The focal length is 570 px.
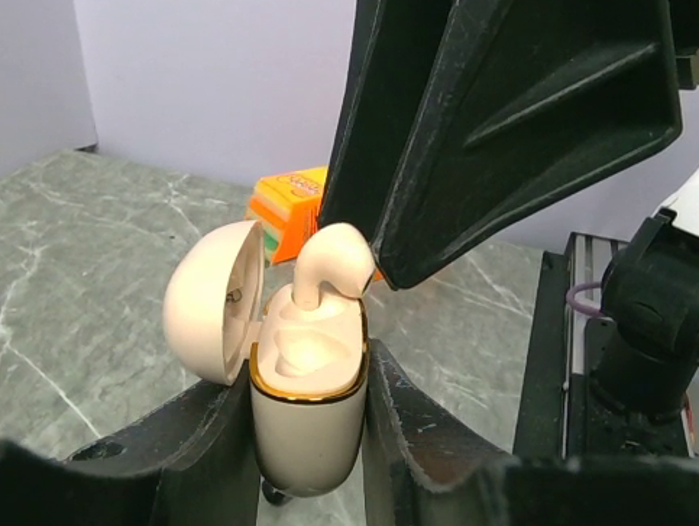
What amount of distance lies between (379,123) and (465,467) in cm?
10.8

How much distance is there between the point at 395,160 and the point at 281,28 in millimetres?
603

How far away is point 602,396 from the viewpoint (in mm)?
439

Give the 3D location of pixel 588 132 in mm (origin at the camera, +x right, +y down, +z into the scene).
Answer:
(60, -33, 144)

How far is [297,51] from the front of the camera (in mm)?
707

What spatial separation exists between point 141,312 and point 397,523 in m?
0.50

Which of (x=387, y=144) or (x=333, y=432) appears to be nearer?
(x=333, y=432)

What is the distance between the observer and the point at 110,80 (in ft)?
2.70

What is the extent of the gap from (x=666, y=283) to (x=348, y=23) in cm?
47.0

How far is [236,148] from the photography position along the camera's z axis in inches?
31.65

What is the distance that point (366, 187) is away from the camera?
0.530 feet

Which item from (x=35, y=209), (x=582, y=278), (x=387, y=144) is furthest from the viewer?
(x=35, y=209)

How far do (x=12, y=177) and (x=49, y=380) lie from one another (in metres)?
0.43

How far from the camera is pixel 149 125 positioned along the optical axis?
83.7 centimetres

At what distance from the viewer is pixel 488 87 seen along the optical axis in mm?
125

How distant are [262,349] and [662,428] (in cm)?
41.5

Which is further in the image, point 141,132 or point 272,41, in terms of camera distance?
point 141,132

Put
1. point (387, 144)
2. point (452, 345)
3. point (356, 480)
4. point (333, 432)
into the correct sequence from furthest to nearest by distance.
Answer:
point (452, 345)
point (356, 480)
point (387, 144)
point (333, 432)

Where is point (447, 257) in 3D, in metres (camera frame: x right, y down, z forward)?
(0.023, -0.001, 0.136)

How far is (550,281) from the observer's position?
2.041 feet

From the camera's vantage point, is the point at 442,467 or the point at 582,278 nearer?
the point at 442,467

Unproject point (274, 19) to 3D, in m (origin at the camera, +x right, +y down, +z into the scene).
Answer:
(-0.092, -0.297, 0.698)

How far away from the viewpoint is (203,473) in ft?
0.24
